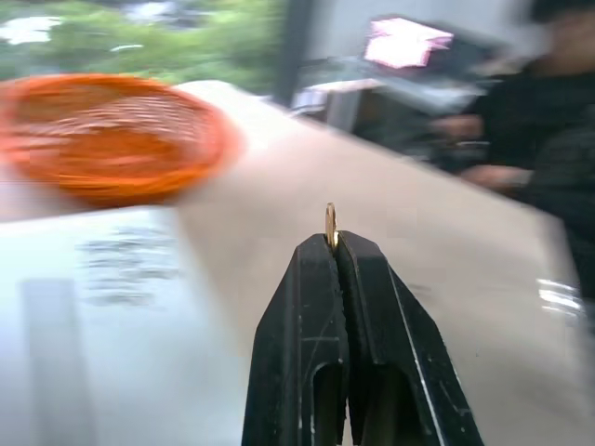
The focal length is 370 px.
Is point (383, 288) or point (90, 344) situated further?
point (90, 344)

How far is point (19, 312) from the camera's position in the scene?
137mm

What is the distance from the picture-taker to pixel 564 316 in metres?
0.448

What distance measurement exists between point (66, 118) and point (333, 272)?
46.5 centimetres

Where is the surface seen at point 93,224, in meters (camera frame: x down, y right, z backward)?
(0.000, -0.104, -0.186)

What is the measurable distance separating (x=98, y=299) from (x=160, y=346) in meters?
0.035

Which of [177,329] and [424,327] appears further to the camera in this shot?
[177,329]

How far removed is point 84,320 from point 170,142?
15.24 inches

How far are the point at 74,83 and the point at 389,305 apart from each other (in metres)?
0.515

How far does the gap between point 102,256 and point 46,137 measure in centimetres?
30.4

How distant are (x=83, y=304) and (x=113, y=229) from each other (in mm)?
50

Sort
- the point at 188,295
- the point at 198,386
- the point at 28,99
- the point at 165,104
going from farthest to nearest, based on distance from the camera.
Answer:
the point at 165,104, the point at 28,99, the point at 188,295, the point at 198,386

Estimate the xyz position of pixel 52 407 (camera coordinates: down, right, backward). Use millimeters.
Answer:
(58, -78, -115)

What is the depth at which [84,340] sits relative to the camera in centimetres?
13.5

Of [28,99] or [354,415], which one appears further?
[28,99]

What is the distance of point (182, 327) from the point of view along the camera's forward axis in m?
0.151

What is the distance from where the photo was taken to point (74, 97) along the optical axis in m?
0.442

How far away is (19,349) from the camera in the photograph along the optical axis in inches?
4.95

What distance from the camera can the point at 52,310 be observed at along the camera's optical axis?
0.141m

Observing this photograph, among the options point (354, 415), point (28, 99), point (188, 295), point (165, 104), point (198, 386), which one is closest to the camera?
point (354, 415)

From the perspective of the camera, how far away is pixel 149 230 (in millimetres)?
193

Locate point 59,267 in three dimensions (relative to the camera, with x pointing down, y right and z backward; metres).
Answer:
(0.019, -0.104, -0.159)

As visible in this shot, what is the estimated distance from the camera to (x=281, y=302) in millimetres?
68
